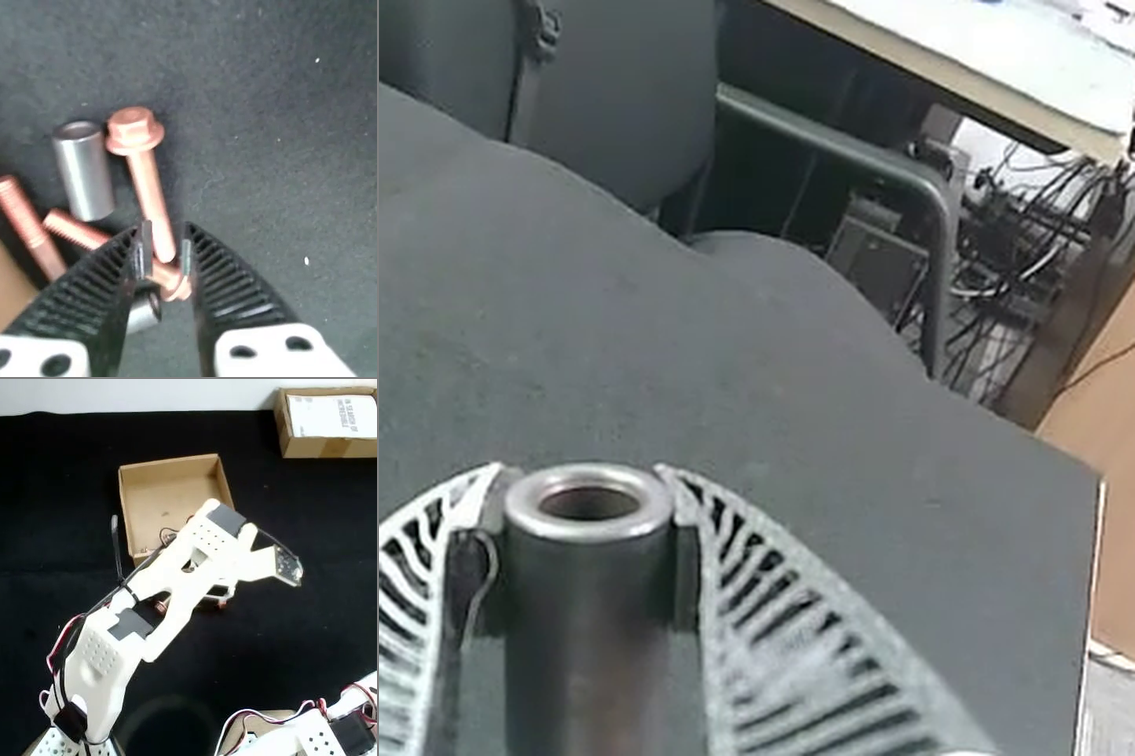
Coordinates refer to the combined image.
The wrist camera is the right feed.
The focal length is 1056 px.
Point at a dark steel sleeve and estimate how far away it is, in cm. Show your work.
Pixel: (586, 637)
Edges: (506, 643), (668, 643)
Span in pixels = 668 - 506 = 162 px
Real span: about 1.9 cm
Distance = focal length * real span / span in pixels = 1056 * 1.9 / 162 = 12.4 cm
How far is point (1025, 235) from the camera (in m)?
1.80
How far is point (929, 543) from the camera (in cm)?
40.5
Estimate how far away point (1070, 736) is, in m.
0.36
